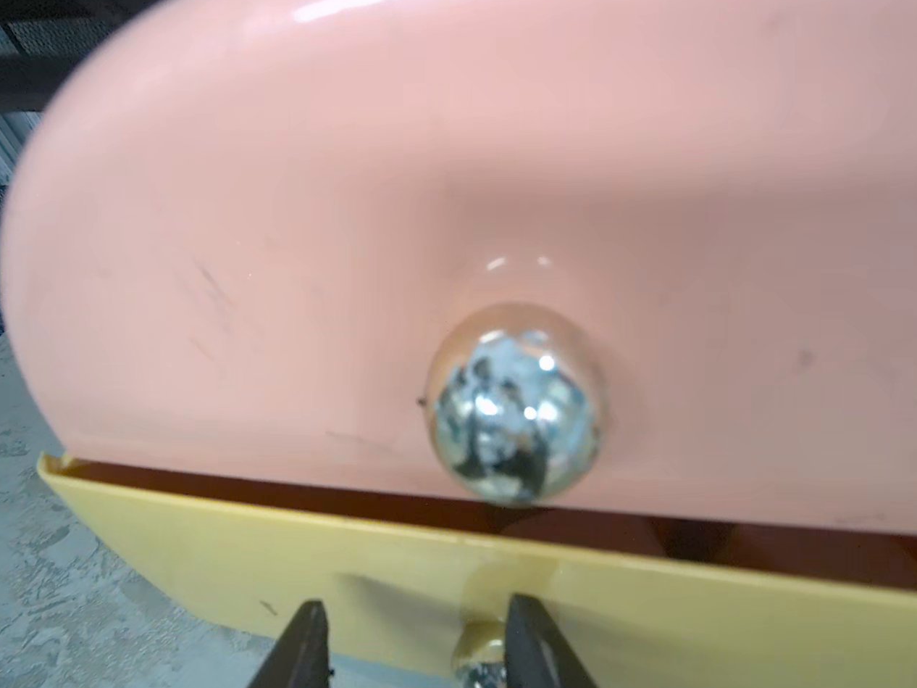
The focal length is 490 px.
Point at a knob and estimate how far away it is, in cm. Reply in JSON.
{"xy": [516, 390], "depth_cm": 5.4}
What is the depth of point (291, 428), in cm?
8.4
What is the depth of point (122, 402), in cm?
9.1
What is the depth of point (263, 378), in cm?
7.7
